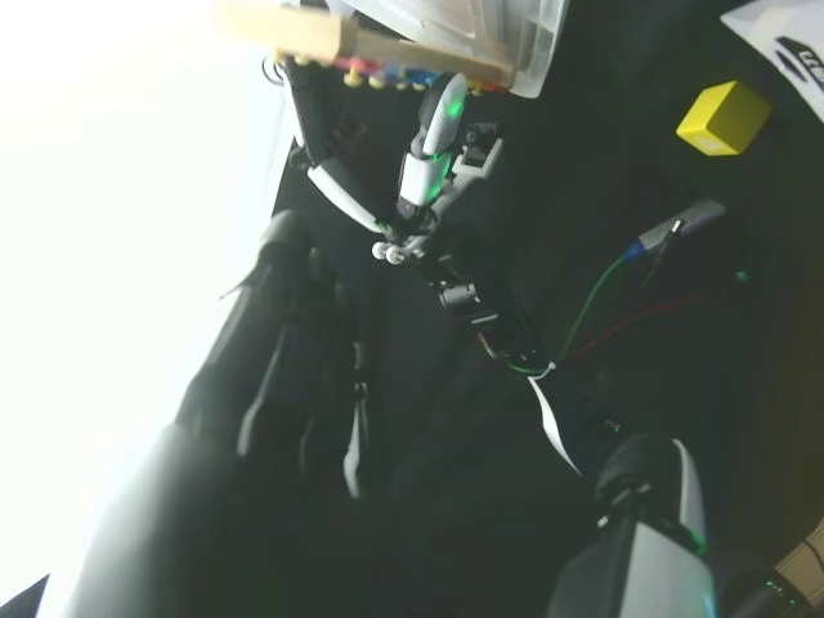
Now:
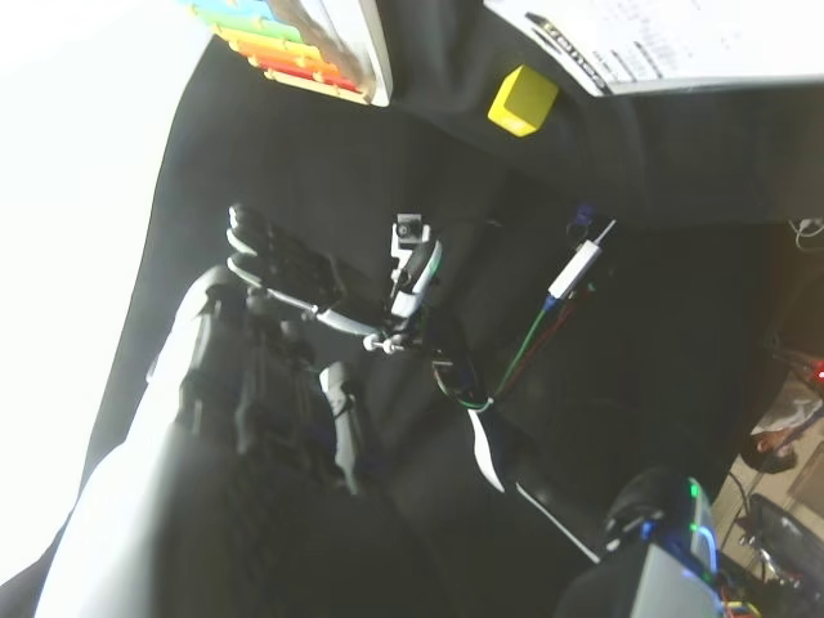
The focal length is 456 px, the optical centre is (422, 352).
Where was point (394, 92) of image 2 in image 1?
[547, 81]
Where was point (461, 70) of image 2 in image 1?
[653, 77]
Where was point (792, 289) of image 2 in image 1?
out of view
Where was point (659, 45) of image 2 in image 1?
out of view
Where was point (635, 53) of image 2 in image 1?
out of view
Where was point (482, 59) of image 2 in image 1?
[686, 69]
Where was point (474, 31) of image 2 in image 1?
[695, 41]
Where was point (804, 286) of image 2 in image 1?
out of view
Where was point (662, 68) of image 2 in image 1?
out of view
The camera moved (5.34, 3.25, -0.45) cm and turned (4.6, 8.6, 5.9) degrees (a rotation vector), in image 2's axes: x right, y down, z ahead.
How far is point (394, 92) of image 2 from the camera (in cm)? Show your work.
Match in image 1: (547, 81)
Lens distortion: too large to triangulate
Estimated depth: about 41.3 cm
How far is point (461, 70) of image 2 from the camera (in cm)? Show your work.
Match in image 1: (653, 77)
Lens distortion: too large to triangulate
Estimated depth: about 28.1 cm
